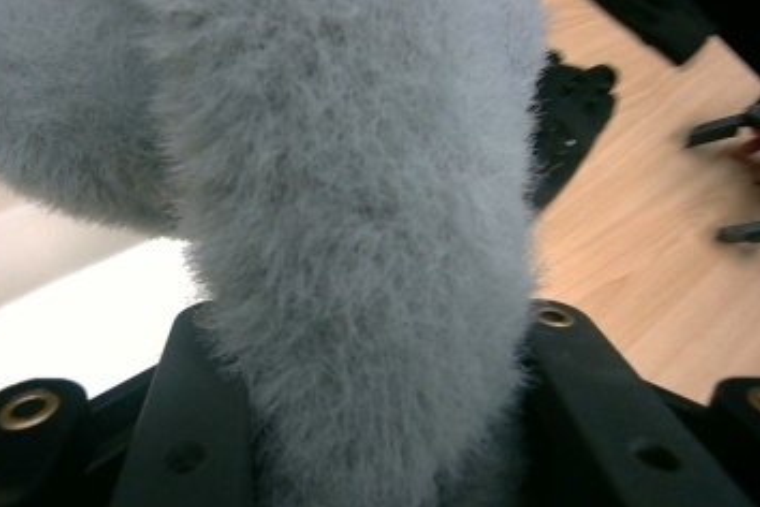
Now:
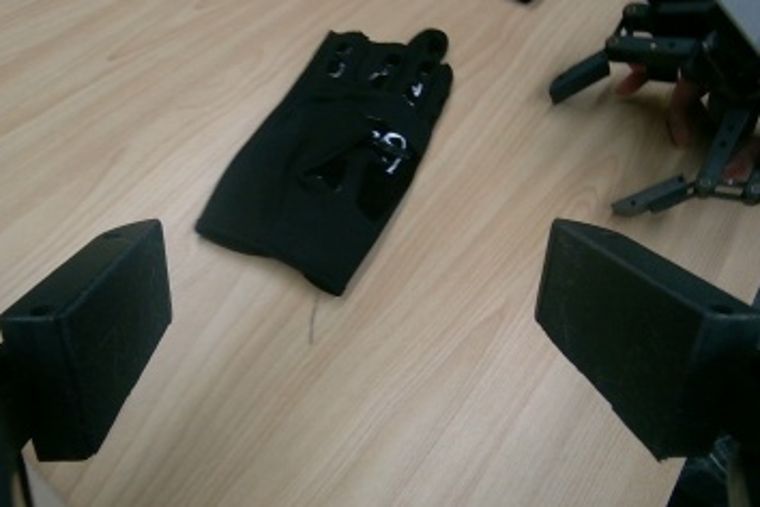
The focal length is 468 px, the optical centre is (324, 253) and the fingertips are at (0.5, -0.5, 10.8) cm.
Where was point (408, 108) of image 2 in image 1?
[583, 117]
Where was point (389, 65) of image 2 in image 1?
[574, 83]
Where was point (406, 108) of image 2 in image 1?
[581, 117]
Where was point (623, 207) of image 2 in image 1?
[729, 232]
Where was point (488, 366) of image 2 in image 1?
[610, 311]
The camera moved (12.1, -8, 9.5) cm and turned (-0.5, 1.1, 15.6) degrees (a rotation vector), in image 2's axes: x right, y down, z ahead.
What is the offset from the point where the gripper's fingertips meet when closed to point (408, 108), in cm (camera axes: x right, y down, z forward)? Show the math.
Match in image 1: (583, 117)
Lens distortion: small
Corrected for the turn = (583, 117) rotated by (0.5, -1.1, -15.6) degrees = (526, 51)
Parallax in x = 526 - 408 = 118 px
Pixels from centre = 526 - 324 = 202 px
Depth = (focal length × move right - pixels from centre × move ahead) / parallax = (468 × 12.1 - 202 × 9.5) / 118 = (5662.8 - 1919) / 118 = 3743.8 / 118 = 31.7 cm
Right of the camera = (x - centre x) × depth / focal length = (408 - 324) × 31.7 / 468 = 5.7 cm
Down from the camera = (y - centre y) × depth / focal length = (108 - 253) × 31.7 / 468 = -9.8 cm
From the fingertips = (right, down, depth) - fingertips = (5.7, -9.8, 31.7) - (0.5, -0.5, 10.8) = (5.2, -9.3, 20.9) cm
Between the fingers? no
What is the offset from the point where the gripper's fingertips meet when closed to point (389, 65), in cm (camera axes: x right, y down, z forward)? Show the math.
Match in image 1: (574, 83)
Lens distortion: small
Corrected for the turn = (574, 83) rotated by (0.5, -1.1, -15.6) degrees = (509, 20)
Parallax in x = 509 - 389 = 120 px
Pixels from centre = 509 - 324 = 185 px
Depth = (focal length × move right - pixels from centre × move ahead) / parallax = (468 × 12.1 - 185 × 9.5) / 120 = (5662.8 - 1757.5) / 120 = 3905.3 / 120 = 32.5 cm
Right of the camera = (x - centre x) × depth / focal length = (389 - 324) × 32.5 / 468 = 4.5 cm
Down from the camera = (y - centre y) × depth / focal length = (65 - 253) × 32.5 / 468 = -13.1 cm
From the fingertips = (right, down, depth) - fingertips = (4.5, -13.1, 32.5) - (0.5, -0.5, 10.8) = (4.0, -12.6, 21.7) cm
Between the fingers? no
